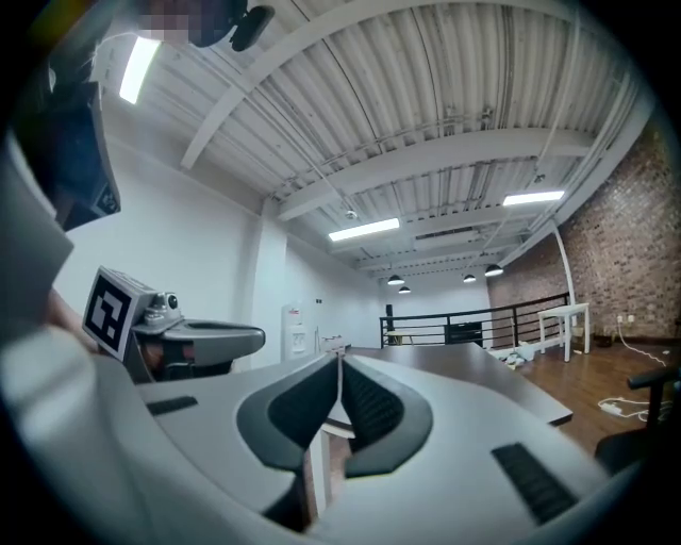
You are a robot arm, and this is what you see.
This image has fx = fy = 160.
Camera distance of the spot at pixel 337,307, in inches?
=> Roughly 170.5 inches.
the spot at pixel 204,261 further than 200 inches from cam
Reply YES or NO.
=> NO.
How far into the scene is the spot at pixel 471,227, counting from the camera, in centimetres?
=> Roughly 305.8 centimetres.
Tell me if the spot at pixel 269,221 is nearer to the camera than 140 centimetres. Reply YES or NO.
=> NO.
